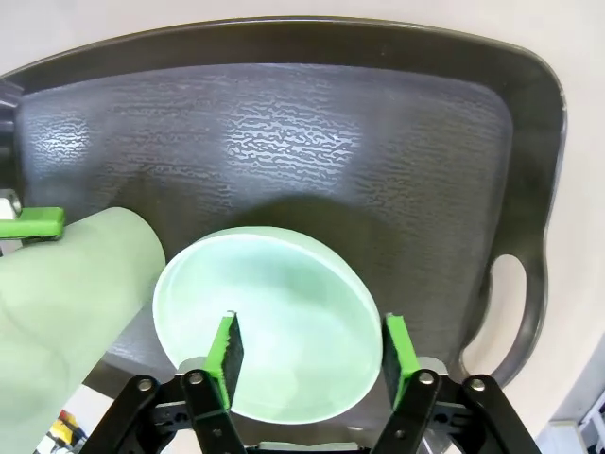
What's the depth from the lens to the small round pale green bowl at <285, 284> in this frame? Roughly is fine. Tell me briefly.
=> 164 millimetres from the camera.
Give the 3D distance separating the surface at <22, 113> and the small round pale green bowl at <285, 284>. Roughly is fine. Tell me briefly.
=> I get 245 millimetres.
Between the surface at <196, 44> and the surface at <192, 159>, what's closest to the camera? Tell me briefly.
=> That would be the surface at <196, 44>.
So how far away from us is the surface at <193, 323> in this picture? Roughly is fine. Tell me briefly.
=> The camera is 175 millimetres from the surface at <193, 323>.
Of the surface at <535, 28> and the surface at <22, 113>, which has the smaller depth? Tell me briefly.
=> The surface at <535, 28> is in front.
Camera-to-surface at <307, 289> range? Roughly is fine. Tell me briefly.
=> About 164 millimetres.
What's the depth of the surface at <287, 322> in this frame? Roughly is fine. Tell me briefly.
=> Its depth is about 169 millimetres.
